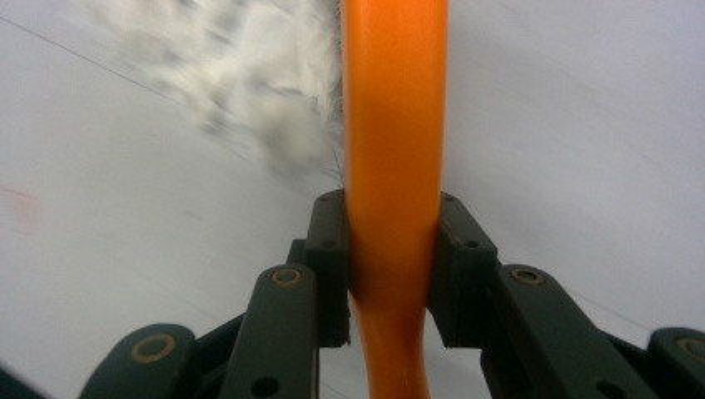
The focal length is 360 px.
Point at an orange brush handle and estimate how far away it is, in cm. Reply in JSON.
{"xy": [393, 29], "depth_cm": 7.4}
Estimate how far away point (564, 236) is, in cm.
13.9
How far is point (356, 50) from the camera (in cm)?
7.8
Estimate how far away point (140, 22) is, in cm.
17.2
